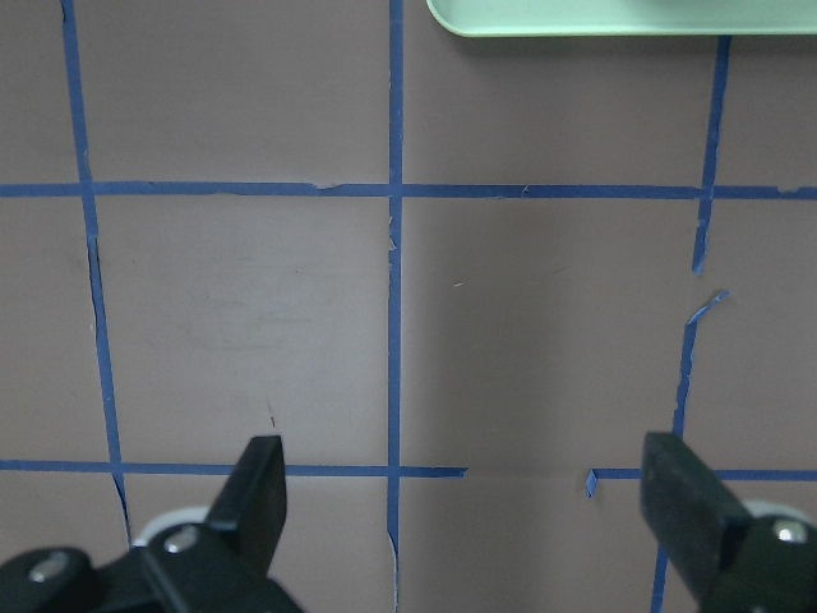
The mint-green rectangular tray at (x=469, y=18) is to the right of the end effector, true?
Yes.

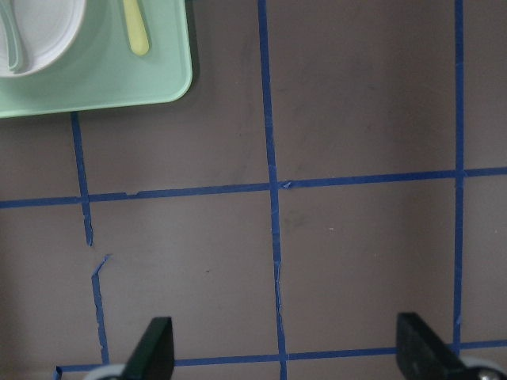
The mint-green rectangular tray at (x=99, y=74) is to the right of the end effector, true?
No.

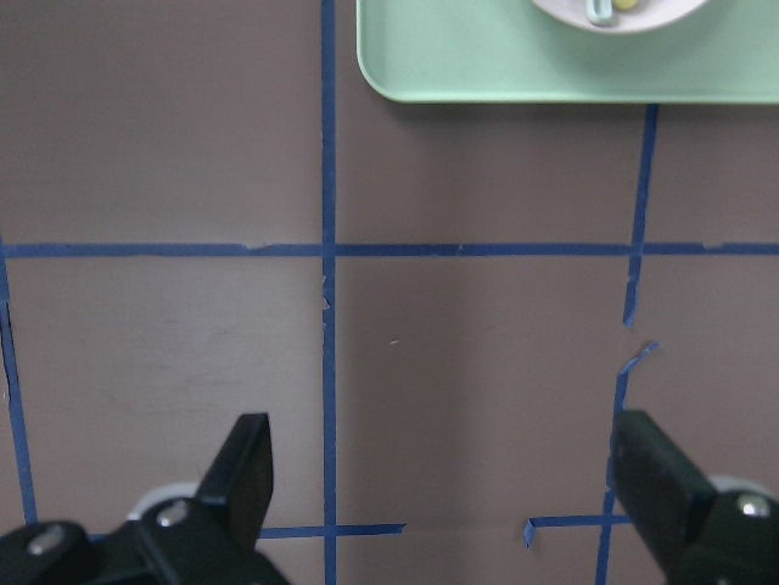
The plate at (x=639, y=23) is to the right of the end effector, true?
Yes.

